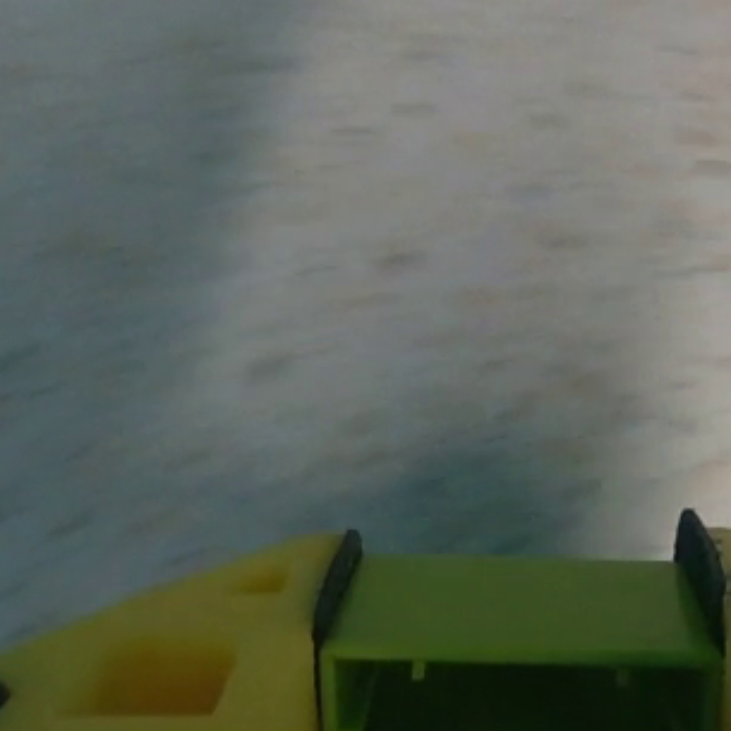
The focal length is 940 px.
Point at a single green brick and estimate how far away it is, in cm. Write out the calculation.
Location: (518, 689)
Edges: (322, 689), (720, 689)
Size in pixels = 720 - 322 = 398 px
Physical size ≈ 3.2 cm
Depth = focal length * physical size / size in pixels = 940 * 3.2 / 398 = 7.6 cm
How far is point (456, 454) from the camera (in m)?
0.129
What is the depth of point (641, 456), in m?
0.127
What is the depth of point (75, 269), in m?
0.132
